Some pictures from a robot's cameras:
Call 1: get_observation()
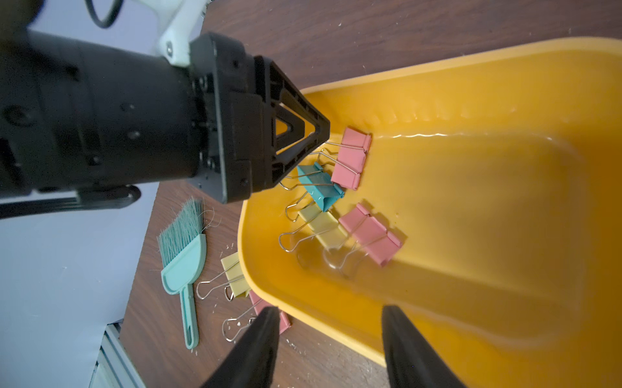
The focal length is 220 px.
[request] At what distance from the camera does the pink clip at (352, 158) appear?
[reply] about 214 mm
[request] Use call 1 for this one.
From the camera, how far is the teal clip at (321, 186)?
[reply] about 222 mm
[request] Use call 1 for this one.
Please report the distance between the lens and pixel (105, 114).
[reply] about 86 mm
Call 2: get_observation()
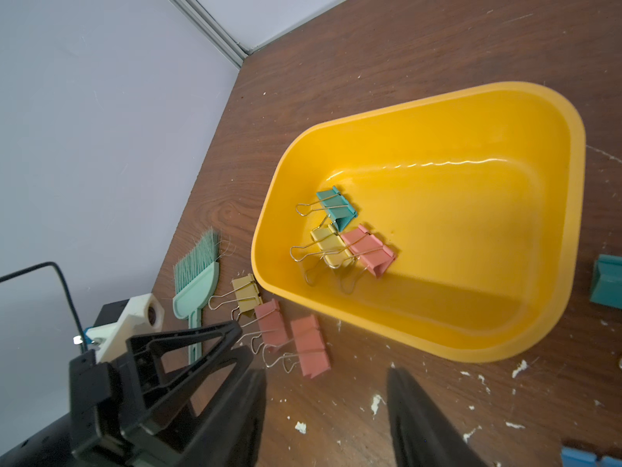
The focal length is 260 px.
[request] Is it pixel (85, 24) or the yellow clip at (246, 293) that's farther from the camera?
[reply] pixel (85, 24)
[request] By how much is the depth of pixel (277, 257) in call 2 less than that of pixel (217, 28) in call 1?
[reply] 192 mm
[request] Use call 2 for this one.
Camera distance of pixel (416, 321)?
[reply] about 212 mm
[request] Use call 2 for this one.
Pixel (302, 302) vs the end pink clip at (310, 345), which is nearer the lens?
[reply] pixel (302, 302)
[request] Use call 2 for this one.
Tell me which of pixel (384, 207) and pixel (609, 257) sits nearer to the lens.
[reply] pixel (609, 257)
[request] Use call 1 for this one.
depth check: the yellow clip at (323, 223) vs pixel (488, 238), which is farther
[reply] the yellow clip at (323, 223)
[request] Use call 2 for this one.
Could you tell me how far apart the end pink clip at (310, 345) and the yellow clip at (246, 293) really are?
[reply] about 120 mm
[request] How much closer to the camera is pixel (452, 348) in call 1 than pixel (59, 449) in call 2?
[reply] 28 mm
